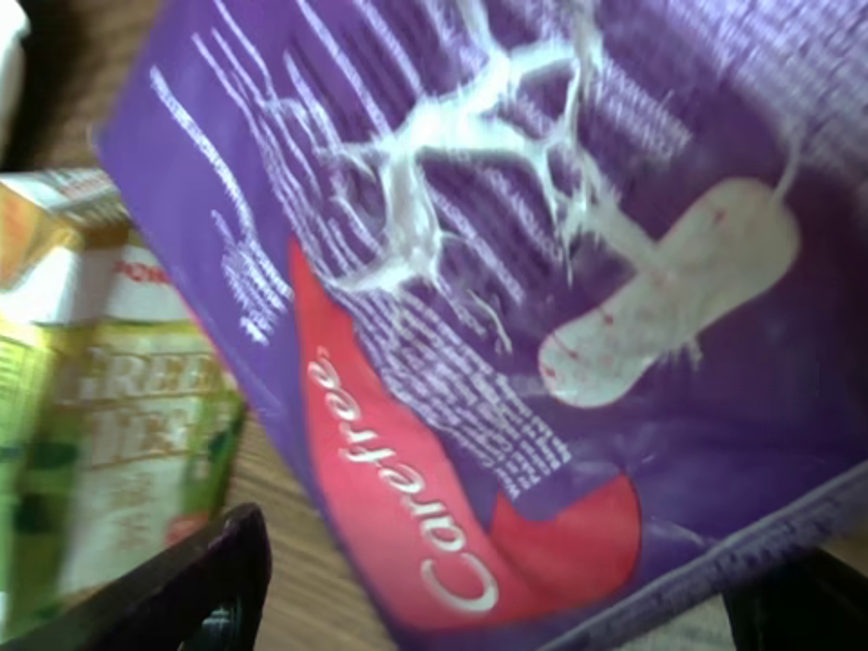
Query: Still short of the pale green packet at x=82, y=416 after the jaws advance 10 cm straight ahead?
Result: nope
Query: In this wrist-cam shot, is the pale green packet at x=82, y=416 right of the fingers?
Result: nope
